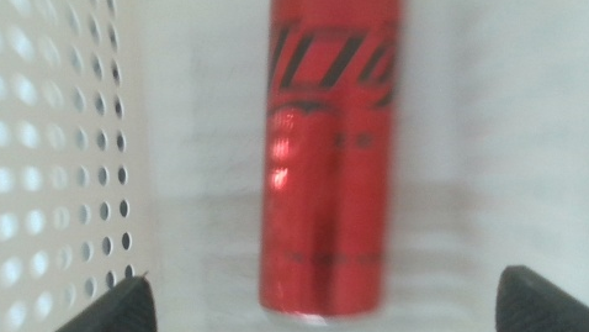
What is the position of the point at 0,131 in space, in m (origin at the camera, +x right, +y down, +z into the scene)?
(-0.090, -0.011, 0.174)

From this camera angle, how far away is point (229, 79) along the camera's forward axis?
26.7cm

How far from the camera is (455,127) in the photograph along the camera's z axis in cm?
26.5

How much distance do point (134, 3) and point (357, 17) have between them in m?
0.11

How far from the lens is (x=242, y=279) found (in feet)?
0.88

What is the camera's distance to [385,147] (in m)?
0.22

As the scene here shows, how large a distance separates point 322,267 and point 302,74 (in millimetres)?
72

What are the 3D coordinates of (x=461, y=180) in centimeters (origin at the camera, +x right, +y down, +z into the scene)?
(7.9, 0.7, 26.4)

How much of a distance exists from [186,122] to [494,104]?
14.9 cm

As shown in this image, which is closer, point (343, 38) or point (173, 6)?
point (343, 38)

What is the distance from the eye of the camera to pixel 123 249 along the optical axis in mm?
246

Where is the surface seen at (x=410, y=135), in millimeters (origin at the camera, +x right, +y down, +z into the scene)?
(55, -15, 265)

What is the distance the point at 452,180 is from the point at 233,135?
10.7 centimetres

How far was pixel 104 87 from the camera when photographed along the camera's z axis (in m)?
0.23

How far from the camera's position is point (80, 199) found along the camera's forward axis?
0.22 m

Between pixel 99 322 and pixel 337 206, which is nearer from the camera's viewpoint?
pixel 99 322

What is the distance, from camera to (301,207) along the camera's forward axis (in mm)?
209

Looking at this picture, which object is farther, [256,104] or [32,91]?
[256,104]

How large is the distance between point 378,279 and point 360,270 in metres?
0.01

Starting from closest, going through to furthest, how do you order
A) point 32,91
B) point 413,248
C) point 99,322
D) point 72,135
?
point 99,322
point 32,91
point 72,135
point 413,248

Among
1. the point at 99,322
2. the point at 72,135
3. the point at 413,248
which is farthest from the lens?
the point at 413,248

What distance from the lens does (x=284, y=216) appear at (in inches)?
8.35

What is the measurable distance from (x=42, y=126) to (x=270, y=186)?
84 millimetres
